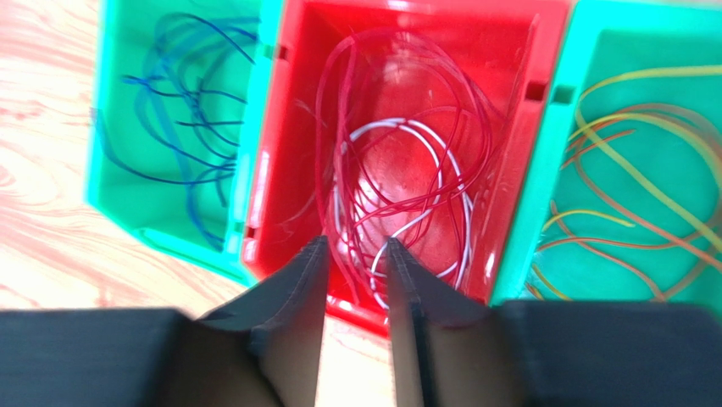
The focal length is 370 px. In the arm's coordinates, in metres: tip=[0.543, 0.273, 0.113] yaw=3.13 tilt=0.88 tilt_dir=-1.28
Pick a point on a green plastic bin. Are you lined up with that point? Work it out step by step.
Green plastic bin: at (628, 37)
Where the gripper would land if lowered vertically: (403, 221)
Error right in the picture: about 0.097 m
Error up in the picture: about 0.076 m
Picture right, in the arm's axes = (cos(yaw), sin(yaw)) = (cos(3.13), sin(3.13)) = (-1.000, 0.012)
Picture up, in the arm's axes = (-sin(yaw), cos(yaw)) = (-0.012, -1.000)
Move = error right * picture right + error up * picture up = 0.097 * (-1.000, 0.012) + 0.076 * (-0.012, -1.000) = (-0.098, -0.075) m
Target = tip + move = (0.543, 0.273) + (-0.098, -0.075) = (0.445, 0.198) m
Length of the move = sqrt((-0.098)^2 + (-0.075)^2) = 0.123 m
Lined up (within 0.02 m)? 0.123 >= 0.02, so no
